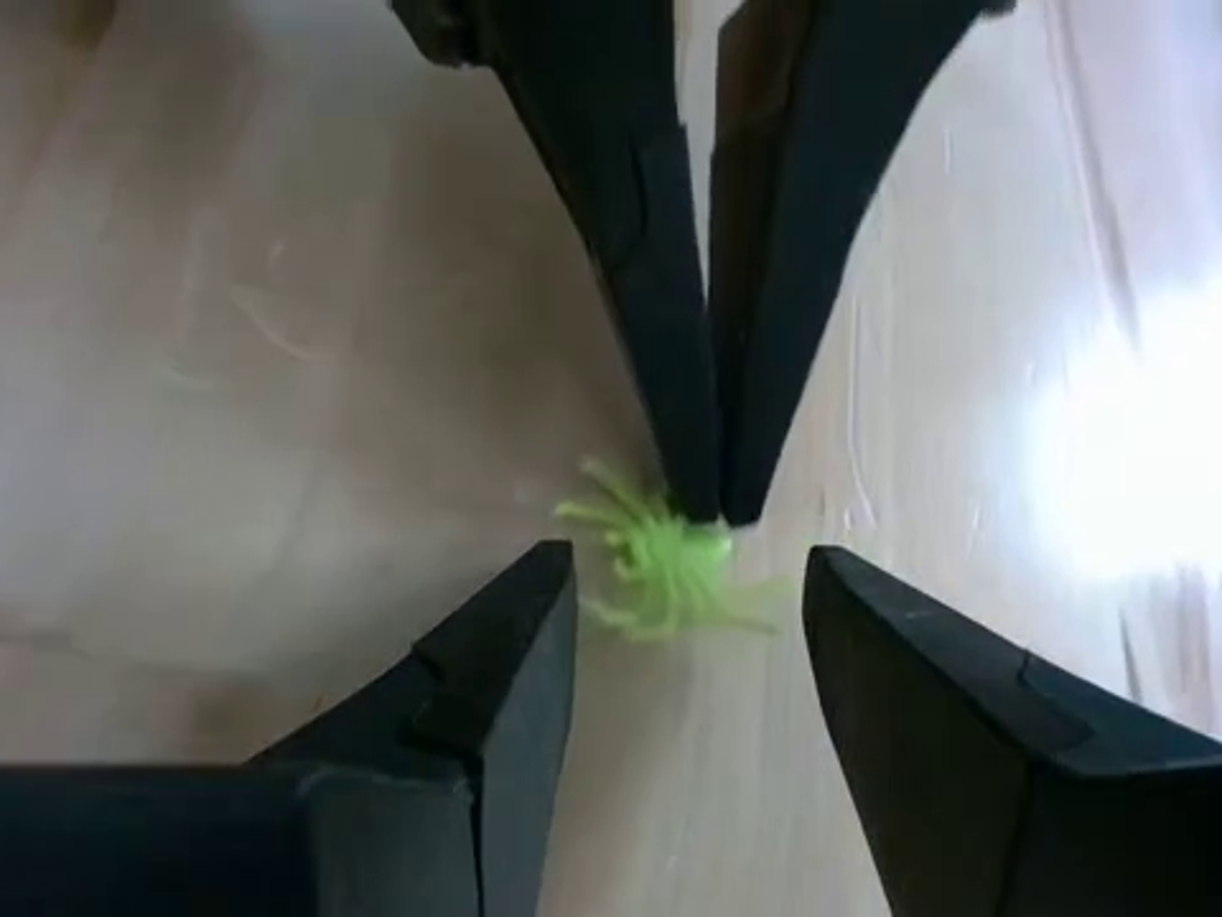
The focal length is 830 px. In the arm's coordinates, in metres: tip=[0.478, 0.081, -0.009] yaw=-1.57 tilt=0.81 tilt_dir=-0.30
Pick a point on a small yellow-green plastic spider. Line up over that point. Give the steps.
Small yellow-green plastic spider: pixel (673, 551)
Spot straight below the gripper: (711, 595)
Gap right in the picture ≈ -0.008 m
Gap up in the picture ≈ 0.003 m
Picture right, in the arm's axes = (cos(yaw), sin(yaw)) = (cos(-1.57), sin(-1.57)) = (0.001, -1.000)
Picture up, in the arm's axes = (-sin(yaw), cos(yaw)) = (1.000, 0.001)
Move = gap right · picture right + gap up · picture up = -0.008 · (0.001, -1.000) + 0.003 · (1.000, 0.001) = (0.003, 0.008) m
New position = tip + move = (0.478, 0.081) + (0.003, 0.008) = (0.481, 0.089) m
Length of the move = √(0.003² + 0.008²) = 0.009 m
Already lined up (within 0.02 m)? 0.009 < 0.02, so yes
